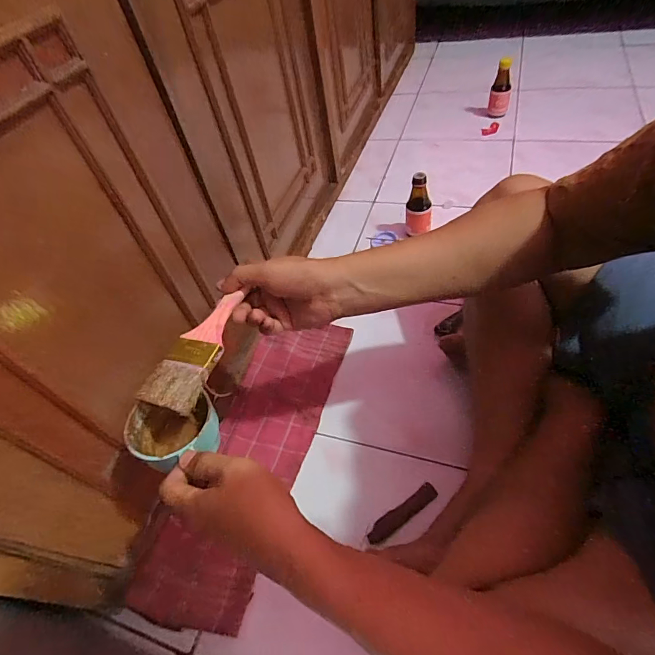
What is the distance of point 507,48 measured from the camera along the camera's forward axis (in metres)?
1.569

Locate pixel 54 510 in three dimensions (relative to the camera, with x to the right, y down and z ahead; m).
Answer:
(-0.284, 0.190, 0.423)

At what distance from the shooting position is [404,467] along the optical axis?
0.581 meters

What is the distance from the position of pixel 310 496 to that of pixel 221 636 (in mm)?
186

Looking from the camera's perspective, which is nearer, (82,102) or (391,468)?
(82,102)

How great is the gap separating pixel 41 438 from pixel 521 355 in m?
0.570

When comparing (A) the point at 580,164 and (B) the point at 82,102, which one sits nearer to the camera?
(B) the point at 82,102

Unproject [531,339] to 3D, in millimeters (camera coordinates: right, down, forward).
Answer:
(274, 16, 547)

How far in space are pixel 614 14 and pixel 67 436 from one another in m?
2.189

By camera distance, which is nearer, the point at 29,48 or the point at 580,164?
the point at 29,48

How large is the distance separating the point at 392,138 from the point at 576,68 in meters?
0.769

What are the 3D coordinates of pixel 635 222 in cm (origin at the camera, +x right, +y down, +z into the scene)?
(27.3, -9.3, 36.0)

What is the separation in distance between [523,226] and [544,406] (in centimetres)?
22.8

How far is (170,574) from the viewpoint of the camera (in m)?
0.526

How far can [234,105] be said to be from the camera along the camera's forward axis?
0.595m

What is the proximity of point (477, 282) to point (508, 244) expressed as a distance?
0.046 m

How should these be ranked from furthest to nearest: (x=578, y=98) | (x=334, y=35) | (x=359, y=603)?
1. (x=334, y=35)
2. (x=578, y=98)
3. (x=359, y=603)

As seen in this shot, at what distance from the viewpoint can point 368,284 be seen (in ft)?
1.334

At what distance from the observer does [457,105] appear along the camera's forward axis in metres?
1.269

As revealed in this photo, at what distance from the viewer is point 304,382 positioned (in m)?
0.698

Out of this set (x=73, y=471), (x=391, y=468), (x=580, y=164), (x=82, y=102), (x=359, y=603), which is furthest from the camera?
(x=580, y=164)

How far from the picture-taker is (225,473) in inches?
12.07

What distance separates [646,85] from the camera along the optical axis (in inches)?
48.11
